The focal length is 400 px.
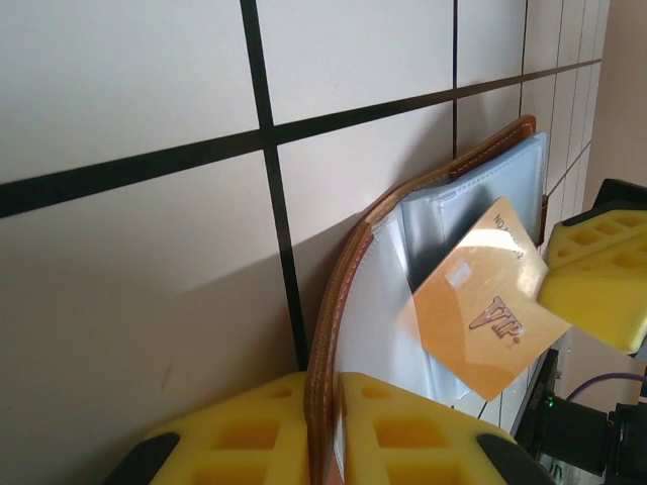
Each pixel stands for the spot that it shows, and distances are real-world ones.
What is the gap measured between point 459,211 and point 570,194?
1.340 ft

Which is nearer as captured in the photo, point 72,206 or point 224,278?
point 72,206

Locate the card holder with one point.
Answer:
(345,284)

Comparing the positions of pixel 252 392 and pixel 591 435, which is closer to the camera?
pixel 252 392

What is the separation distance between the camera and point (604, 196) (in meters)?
0.207

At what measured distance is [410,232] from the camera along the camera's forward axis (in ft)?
0.408

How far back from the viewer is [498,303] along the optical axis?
0.146 metres

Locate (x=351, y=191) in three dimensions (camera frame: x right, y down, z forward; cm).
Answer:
(0.8, -1.4, 10.7)

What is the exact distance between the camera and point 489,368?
158 mm

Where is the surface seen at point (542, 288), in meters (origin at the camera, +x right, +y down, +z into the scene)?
(0.085, 0.017, 0.154)

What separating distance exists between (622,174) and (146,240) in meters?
0.683

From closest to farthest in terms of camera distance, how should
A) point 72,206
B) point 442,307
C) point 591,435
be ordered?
point 72,206
point 442,307
point 591,435

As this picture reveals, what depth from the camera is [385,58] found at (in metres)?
0.110

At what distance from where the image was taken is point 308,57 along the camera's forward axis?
86 millimetres

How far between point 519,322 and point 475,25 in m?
0.119

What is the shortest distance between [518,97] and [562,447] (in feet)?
1.209

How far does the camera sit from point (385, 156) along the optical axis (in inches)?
4.63

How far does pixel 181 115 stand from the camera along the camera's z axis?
6.5 centimetres
